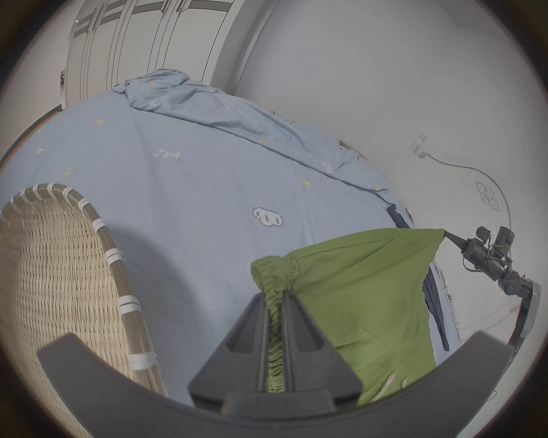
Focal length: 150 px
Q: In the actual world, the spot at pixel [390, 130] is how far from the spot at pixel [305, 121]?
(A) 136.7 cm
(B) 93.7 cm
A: B
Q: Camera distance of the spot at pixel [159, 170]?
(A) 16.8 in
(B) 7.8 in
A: B
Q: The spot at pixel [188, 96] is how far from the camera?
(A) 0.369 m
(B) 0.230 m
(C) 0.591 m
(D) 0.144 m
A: A
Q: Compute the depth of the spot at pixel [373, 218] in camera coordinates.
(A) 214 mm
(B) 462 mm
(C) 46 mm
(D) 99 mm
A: B
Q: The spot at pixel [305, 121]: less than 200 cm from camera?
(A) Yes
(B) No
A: A
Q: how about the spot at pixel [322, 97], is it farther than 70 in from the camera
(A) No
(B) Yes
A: A
